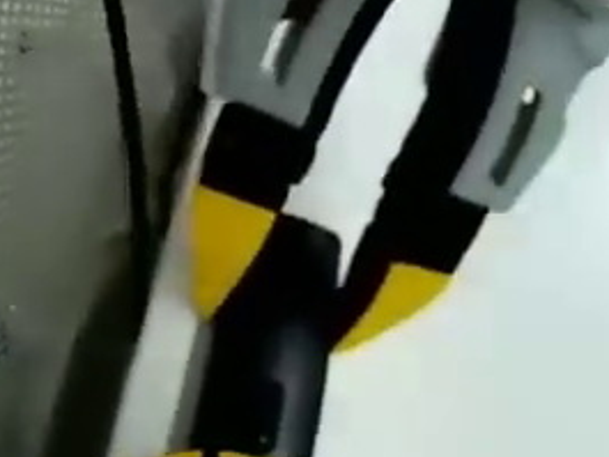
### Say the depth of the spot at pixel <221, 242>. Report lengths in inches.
approx. 4.8 inches

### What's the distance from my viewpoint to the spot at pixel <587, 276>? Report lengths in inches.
approx. 10.3 inches

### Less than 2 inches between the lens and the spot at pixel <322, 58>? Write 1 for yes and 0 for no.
0

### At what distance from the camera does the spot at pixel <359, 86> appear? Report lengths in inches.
approx. 8.9 inches

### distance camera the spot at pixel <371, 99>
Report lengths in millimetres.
approx. 225 millimetres

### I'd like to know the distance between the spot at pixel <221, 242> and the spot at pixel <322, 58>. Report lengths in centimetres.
approx. 5.2 centimetres

